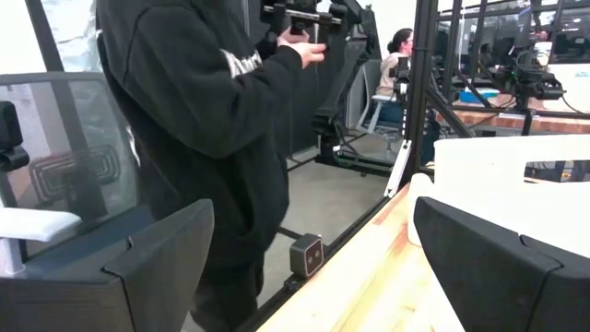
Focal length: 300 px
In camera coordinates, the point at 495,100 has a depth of 168.8 centimetres.
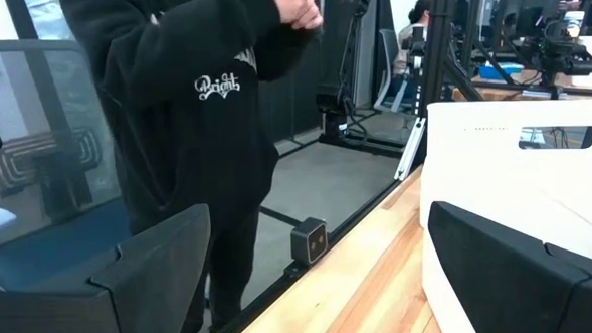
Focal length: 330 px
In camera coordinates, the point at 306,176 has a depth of 254.5 centimetres.
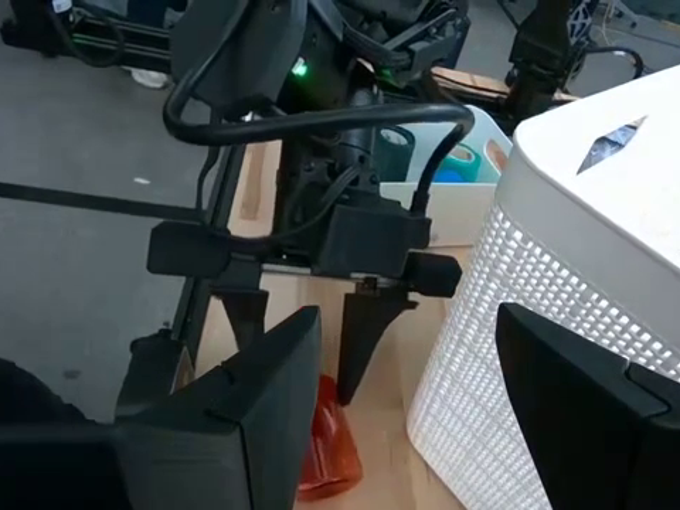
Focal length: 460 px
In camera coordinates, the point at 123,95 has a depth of 189.7 centimetres.
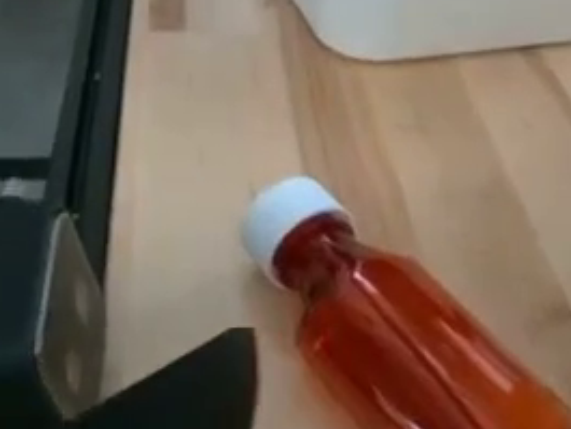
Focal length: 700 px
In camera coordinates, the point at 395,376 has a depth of 16.5 centimetres.
